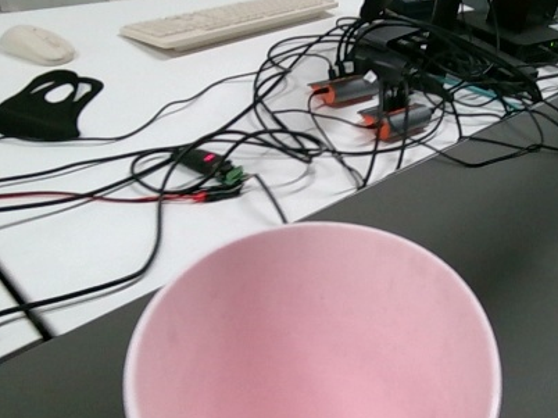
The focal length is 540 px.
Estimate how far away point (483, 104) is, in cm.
87.7
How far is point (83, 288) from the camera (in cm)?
47.4
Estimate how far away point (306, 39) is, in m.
0.99
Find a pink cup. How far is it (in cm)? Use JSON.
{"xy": [313, 389], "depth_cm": 16.1}
